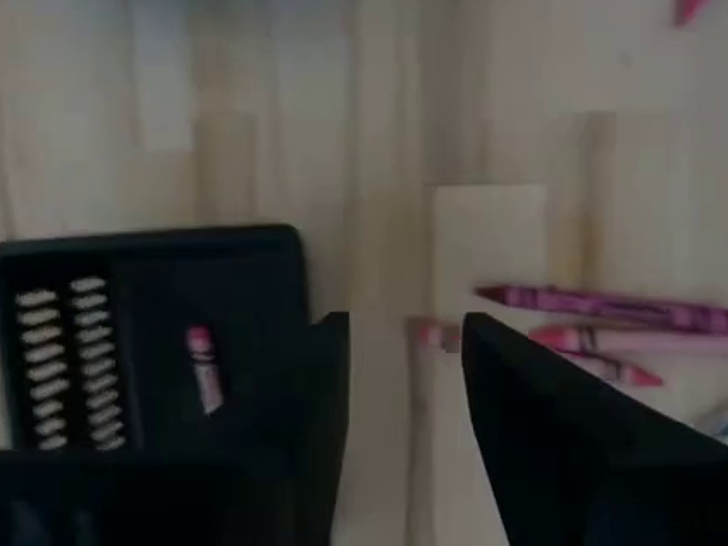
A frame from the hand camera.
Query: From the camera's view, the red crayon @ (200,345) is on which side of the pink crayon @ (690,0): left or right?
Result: left
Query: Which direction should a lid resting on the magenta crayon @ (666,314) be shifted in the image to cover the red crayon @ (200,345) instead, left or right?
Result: left
